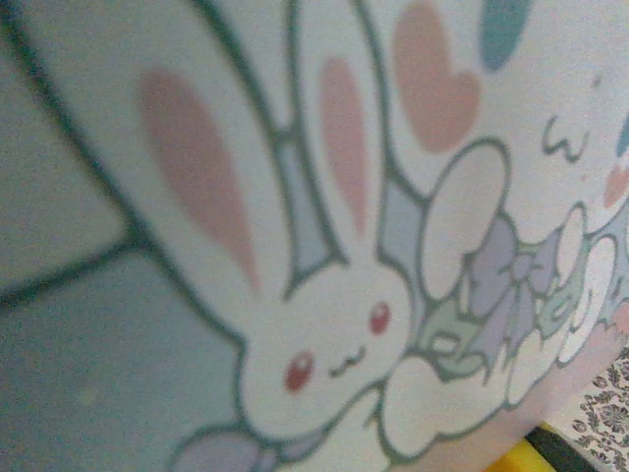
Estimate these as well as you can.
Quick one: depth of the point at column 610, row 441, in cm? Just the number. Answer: 45.1
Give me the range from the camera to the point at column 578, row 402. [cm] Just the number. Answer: 47.8
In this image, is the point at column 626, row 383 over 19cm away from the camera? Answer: Yes.
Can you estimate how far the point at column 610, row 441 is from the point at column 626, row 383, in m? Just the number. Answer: 0.070
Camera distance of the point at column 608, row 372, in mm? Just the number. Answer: 471
